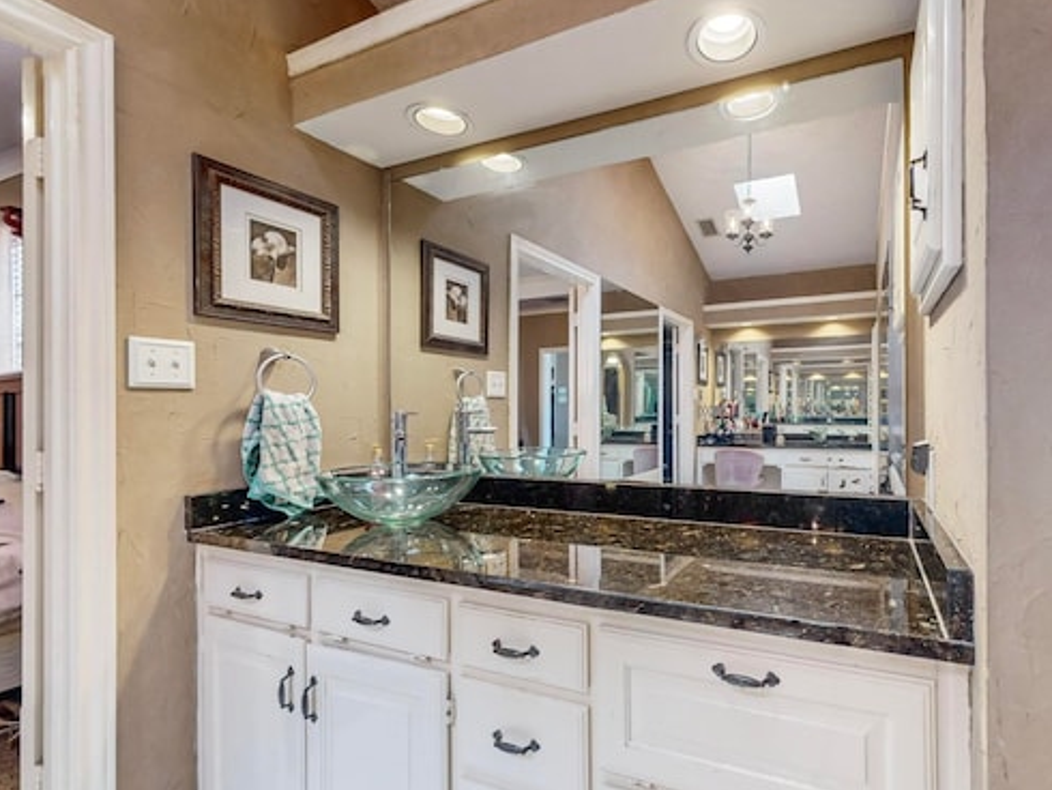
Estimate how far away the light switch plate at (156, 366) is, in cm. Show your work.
Endpoints: (126, 363), (196, 363)
Physical span ≈ 16.6 cm
Span in pixels = 196 - 126 = 70 px
Focal length ≈ 590 px
Distance from the camera = focal length × physical span / span in pixels = 590 × 16.6 / 70 = 139.9 cm
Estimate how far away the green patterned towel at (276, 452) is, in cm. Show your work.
Endpoints: (283, 392), (283, 513)
Physical span ≈ 32.4 cm
Span in pixels = 513 - 392 = 121 px
Distance from the camera = focal length × physical span / span in pixels = 590 × 32.4 / 121 = 158.0 cm
